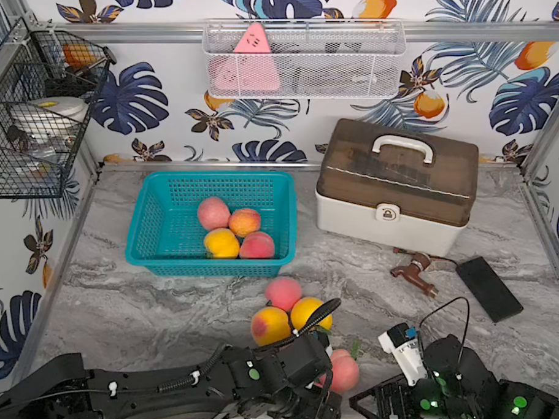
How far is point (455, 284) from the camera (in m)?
1.019
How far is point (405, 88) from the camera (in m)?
1.085
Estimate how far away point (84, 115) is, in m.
0.838
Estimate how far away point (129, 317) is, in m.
0.965
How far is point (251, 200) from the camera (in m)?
1.126
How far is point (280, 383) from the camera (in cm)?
62.0
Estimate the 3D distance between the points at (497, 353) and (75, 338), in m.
0.854
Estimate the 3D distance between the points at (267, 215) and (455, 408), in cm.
61.9
